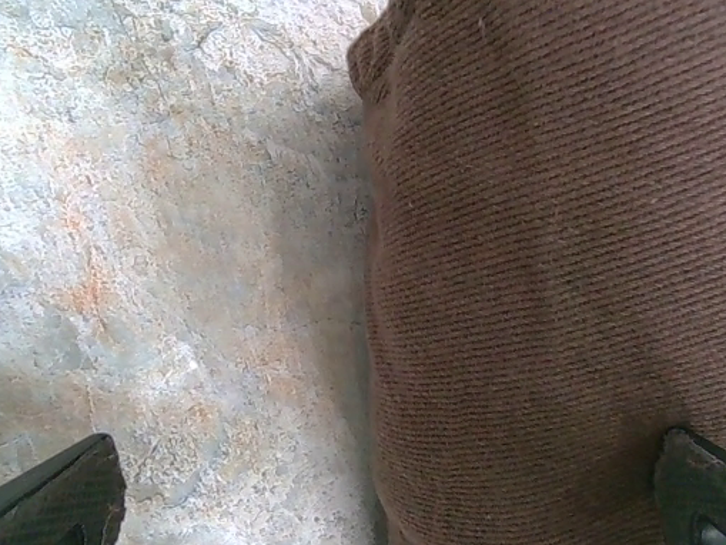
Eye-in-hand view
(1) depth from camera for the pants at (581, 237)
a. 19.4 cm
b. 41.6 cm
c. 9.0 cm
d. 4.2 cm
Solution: c
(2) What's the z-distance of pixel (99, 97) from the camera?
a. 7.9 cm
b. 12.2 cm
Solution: b
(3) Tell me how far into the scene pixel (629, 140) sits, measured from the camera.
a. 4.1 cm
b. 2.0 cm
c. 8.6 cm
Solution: c
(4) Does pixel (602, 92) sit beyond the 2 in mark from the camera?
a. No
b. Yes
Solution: b
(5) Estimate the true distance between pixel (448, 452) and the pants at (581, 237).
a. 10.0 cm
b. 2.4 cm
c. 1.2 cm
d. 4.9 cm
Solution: d
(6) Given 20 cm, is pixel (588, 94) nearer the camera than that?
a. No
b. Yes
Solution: b
